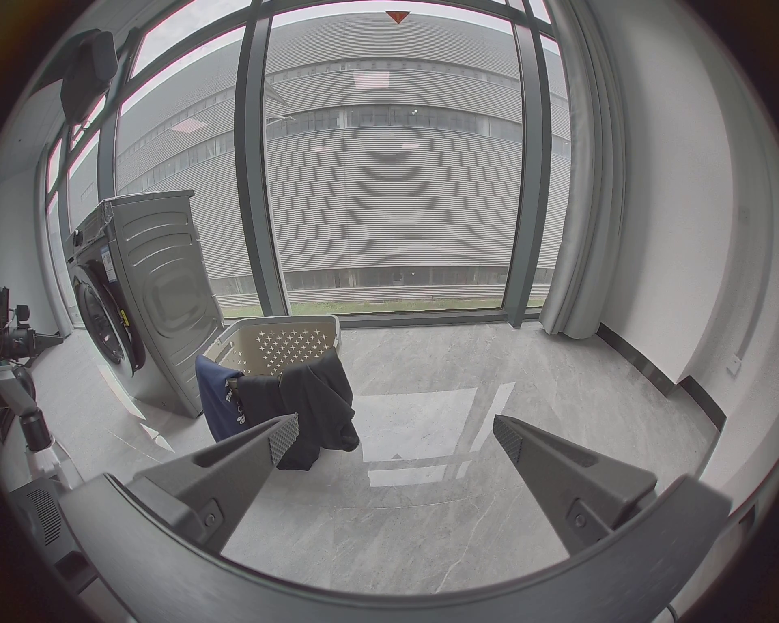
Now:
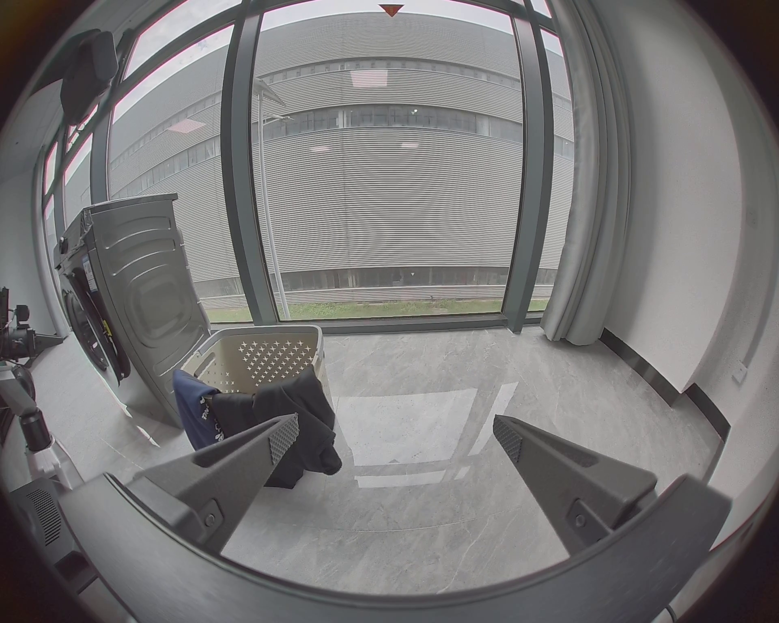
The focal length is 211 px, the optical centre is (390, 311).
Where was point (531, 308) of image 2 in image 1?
[530, 304]
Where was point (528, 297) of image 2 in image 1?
[527, 294]
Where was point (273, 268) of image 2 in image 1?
[278, 266]
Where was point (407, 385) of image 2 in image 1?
[414, 374]
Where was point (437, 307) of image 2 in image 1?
[440, 302]
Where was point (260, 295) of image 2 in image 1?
[271, 290]
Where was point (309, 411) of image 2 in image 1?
[332, 388]
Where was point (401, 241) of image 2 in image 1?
[407, 239]
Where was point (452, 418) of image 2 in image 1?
[457, 404]
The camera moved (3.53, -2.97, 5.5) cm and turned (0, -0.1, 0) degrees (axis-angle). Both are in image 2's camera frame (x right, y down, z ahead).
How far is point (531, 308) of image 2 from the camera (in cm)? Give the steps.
Match in image 1: (530, 304)
Lens distortion: too large to triangulate
Depth ~ 119.7 cm
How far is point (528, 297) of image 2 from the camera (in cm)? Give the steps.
Match in image 1: (527, 294)
Lens distortion: too large to triangulate
Depth ~ 105.9 cm
